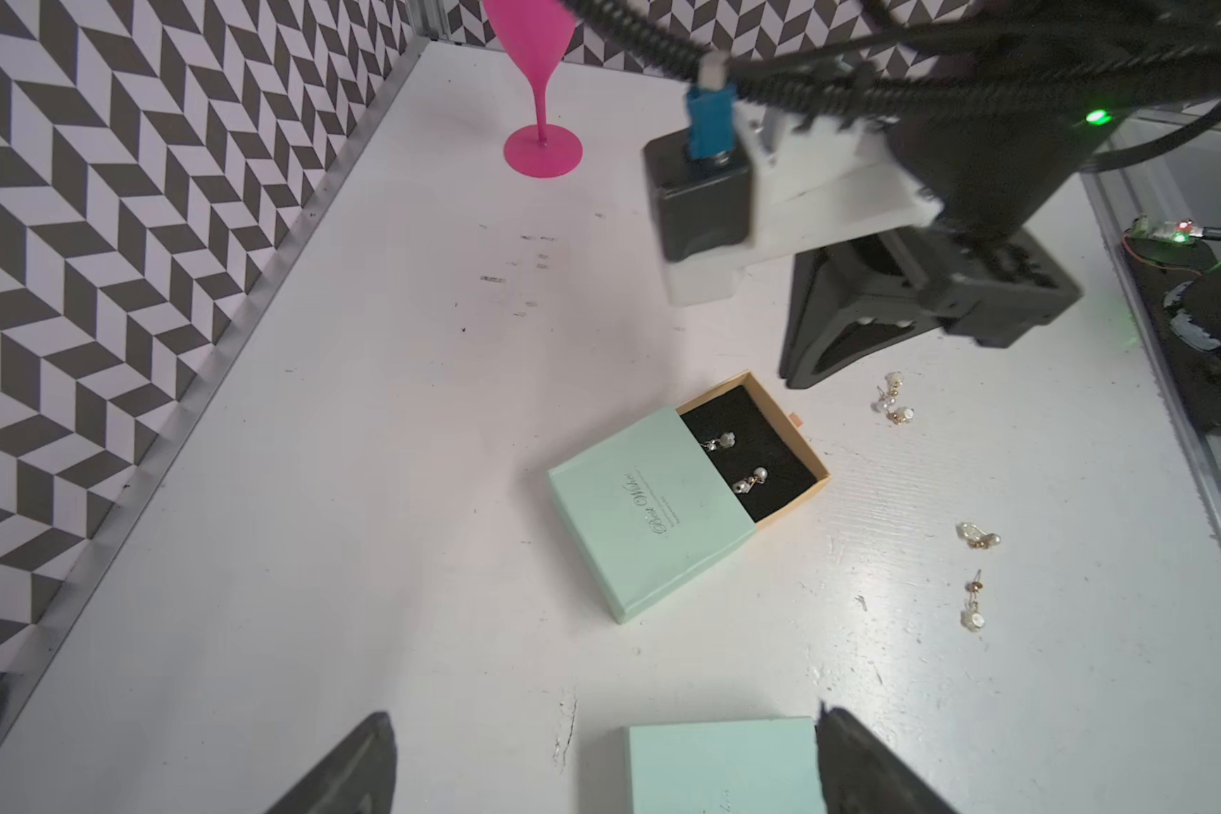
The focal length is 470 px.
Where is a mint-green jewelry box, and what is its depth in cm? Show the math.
Pixel: (650, 508)
Endpoints: (648, 416), (726, 554)
Apparent size = sqrt((726 - 648)^2 + (554 - 416)^2) = 159 px
True size: about 9.2 cm
Depth = focal length * true size / apparent size = 470 * 9.2 / 159 = 27.2 cm
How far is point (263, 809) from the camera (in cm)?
23.7
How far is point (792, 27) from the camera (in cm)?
50.0
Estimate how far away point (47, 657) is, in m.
0.27
